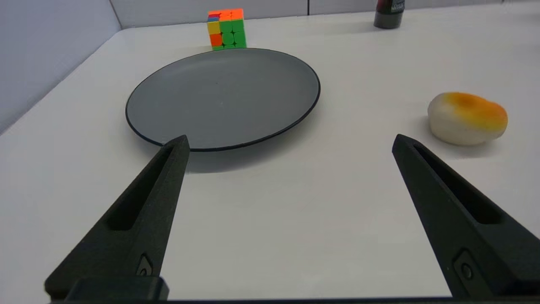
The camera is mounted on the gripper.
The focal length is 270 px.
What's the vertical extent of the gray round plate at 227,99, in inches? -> 0.8
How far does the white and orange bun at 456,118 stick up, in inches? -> 1.4
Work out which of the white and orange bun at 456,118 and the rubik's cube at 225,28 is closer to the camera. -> white and orange bun
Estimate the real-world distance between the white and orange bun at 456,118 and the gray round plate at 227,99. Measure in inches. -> 9.5
